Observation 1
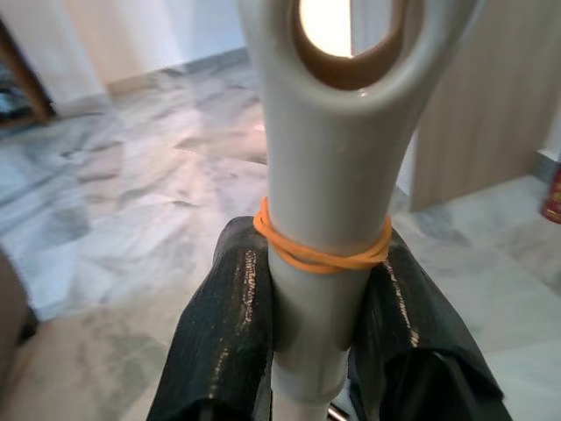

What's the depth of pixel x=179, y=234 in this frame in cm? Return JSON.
{"value_cm": 122.1}
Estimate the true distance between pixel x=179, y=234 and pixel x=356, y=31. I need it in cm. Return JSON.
{"value_cm": 86.7}
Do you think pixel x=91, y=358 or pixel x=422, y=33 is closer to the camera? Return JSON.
{"value": "pixel x=422, y=33"}
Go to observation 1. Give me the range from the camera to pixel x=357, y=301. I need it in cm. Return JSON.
{"value_cm": 7.1}
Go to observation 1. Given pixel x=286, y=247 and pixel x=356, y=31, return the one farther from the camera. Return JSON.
{"value": "pixel x=356, y=31"}
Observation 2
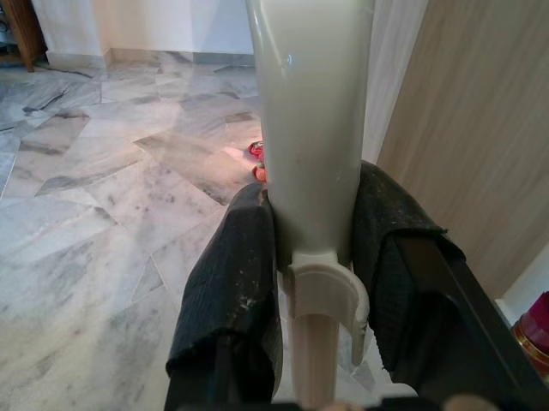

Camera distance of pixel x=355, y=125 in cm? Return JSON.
{"value_cm": 6.9}
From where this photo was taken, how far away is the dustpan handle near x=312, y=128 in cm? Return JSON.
{"value_cm": 6.6}
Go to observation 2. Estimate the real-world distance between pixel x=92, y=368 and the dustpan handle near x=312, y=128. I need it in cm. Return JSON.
{"value_cm": 93.5}
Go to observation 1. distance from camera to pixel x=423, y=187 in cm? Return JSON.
{"value_cm": 107.5}
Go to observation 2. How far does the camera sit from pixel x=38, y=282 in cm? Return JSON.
{"value_cm": 95.2}
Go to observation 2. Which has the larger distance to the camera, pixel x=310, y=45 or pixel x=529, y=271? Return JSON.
{"value": "pixel x=529, y=271"}
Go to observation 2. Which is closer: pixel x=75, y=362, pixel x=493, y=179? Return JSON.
{"value": "pixel x=493, y=179"}
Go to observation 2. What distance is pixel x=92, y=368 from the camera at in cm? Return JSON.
{"value_cm": 79.5}
